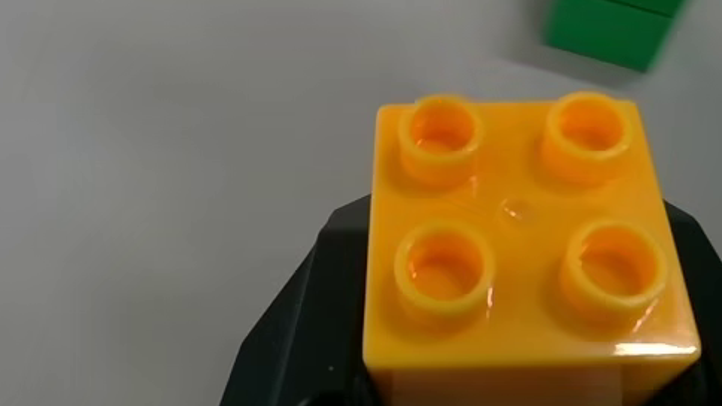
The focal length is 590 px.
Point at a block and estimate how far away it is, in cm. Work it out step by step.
Position in the image: (530, 315)
Edges: (367, 269), (679, 263)
Apparent span = sqrt((679 - 367)**2 + (269 - 263)**2) = 312 px
True span ~ 3.5 cm
Depth = focal length * true span / apparent span = 590 * 3.5 / 312 = 6.6 cm
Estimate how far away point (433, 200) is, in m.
0.070
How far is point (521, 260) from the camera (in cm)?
6.5
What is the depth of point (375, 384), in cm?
6.3
